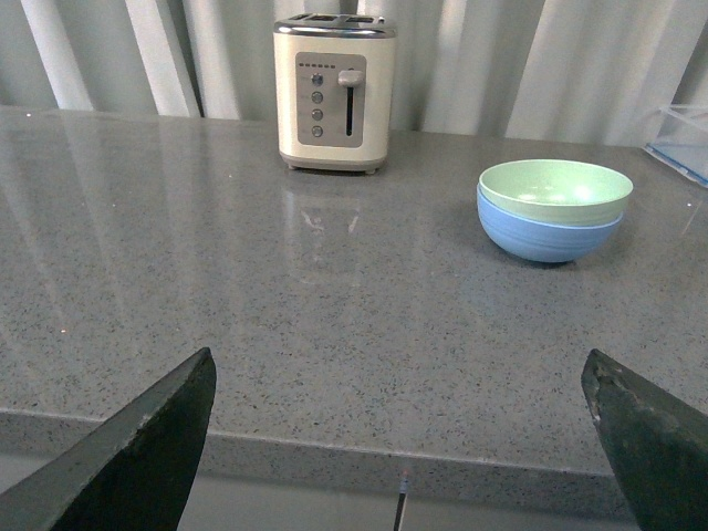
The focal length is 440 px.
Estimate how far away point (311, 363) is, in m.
0.303
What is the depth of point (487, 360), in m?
0.311
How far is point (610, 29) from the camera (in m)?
0.697
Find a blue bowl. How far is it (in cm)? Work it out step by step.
Pixel: (527, 238)
Edge pixels: (480, 218), (603, 242)
Size in pixels = sqrt((603 - 480)**2 + (242 - 218)**2) = 125 px
Real size ~ 11.0 cm
Distance = focal length * real size / size in pixels = 440 * 11.0 / 125 = 38.7 cm
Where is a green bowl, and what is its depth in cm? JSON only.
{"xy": [561, 193], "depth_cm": 46.2}
